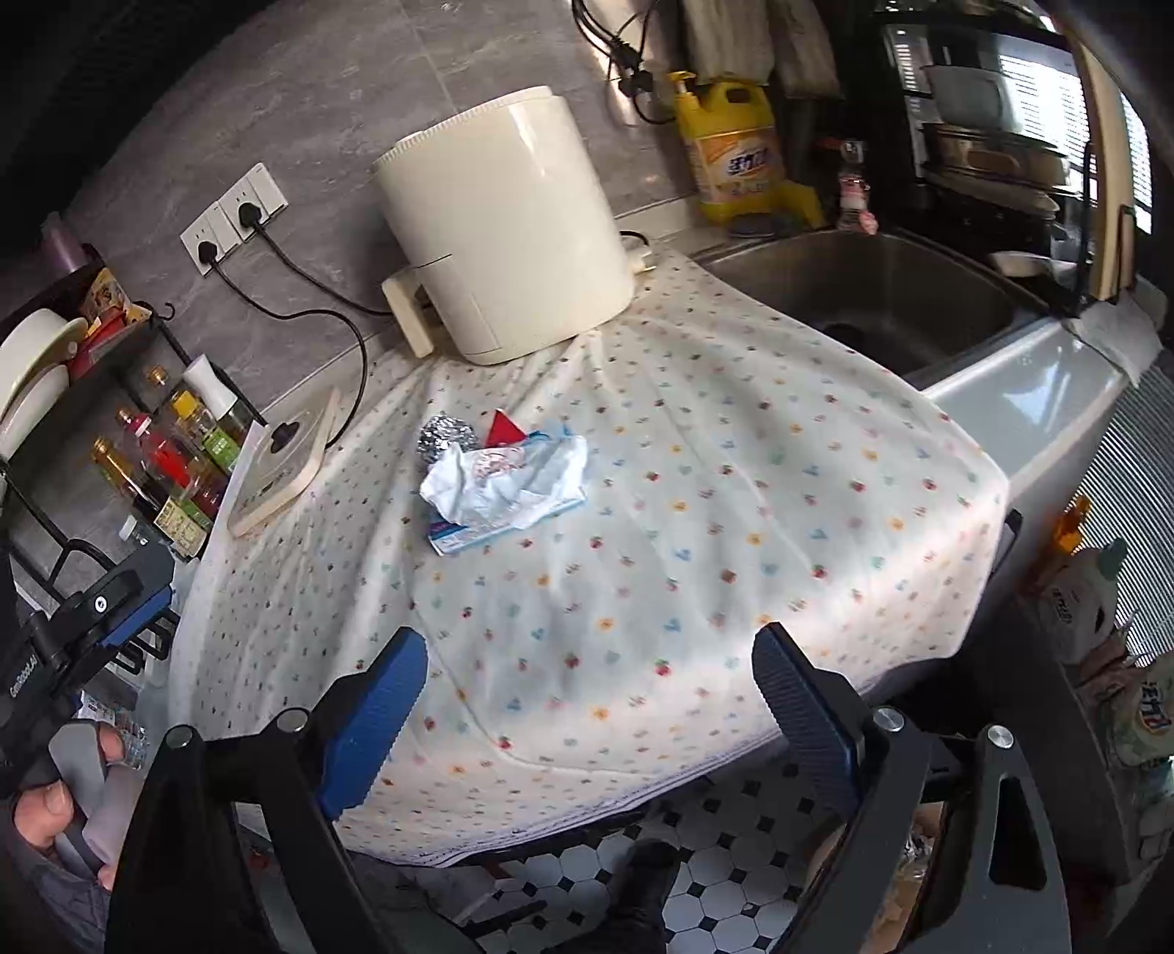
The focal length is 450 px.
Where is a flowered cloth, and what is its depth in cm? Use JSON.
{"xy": [768, 475], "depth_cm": 24.6}
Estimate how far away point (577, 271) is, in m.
0.38
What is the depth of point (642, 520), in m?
0.26
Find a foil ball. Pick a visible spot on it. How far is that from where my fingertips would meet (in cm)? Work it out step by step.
Where the fingertips would meet: pixel (590, 627), depth ≈ 12.9 cm
Foil ball: pixel (442, 428), depth ≈ 33.9 cm
Forward = object depth − fingertip depth = 33.9 − 12.9 = 21.0 cm
Right of the fingertips ≈ -11.5 cm
Down from the fingertips ≈ -9.5 cm
Straight-line distance = √(forward² + right² + down²) = √(21.0² + (-11.5)² + (-9.5)²) = 25.8 cm
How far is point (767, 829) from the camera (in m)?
0.76
